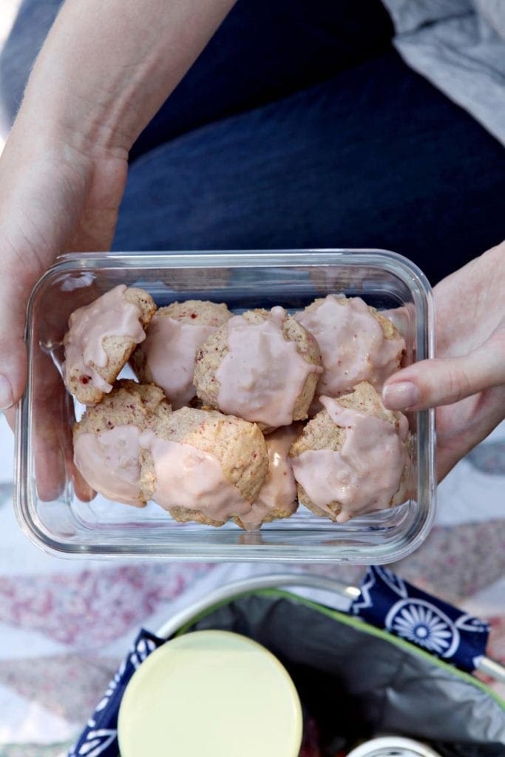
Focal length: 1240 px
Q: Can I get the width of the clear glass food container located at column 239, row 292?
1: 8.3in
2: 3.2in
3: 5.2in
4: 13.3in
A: 1
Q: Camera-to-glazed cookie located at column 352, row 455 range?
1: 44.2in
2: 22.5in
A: 2
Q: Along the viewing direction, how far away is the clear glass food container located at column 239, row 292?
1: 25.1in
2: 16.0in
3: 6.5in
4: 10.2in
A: 1
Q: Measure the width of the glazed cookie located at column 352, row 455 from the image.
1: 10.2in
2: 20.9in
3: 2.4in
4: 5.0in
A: 3
